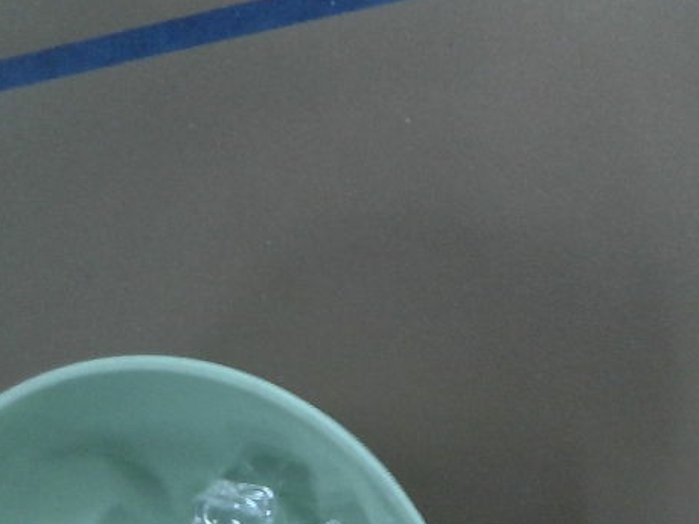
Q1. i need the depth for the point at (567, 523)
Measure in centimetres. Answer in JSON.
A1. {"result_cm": 18.1}

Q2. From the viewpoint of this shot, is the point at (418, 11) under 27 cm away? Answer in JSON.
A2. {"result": true}

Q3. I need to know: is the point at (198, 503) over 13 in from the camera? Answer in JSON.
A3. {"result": false}

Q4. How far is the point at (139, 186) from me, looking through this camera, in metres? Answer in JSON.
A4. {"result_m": 0.212}

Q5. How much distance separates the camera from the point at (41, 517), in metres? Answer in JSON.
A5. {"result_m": 0.182}

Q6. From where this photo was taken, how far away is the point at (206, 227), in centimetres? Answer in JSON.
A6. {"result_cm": 20.7}

